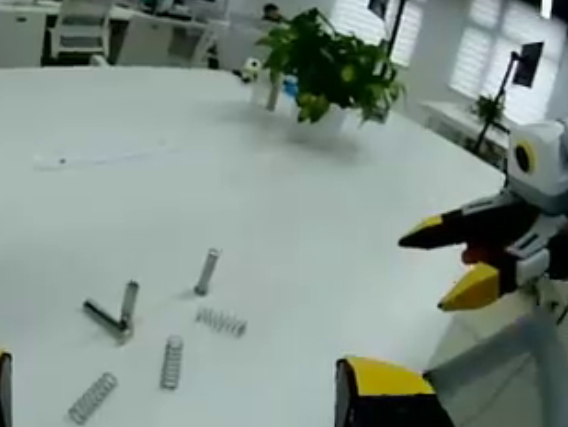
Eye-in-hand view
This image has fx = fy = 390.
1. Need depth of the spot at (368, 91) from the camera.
92.0cm
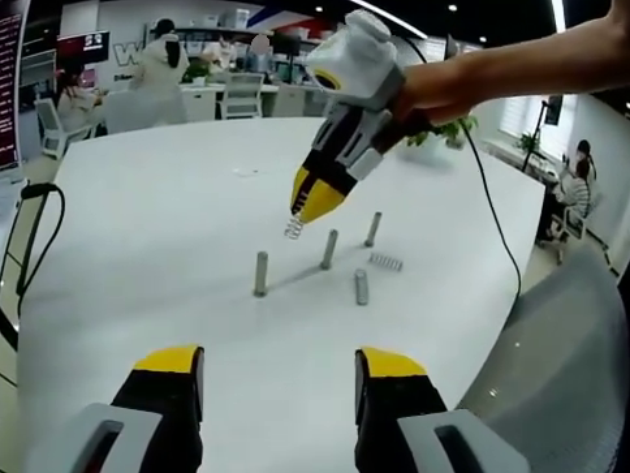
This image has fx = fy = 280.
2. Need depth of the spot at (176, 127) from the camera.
92.2cm
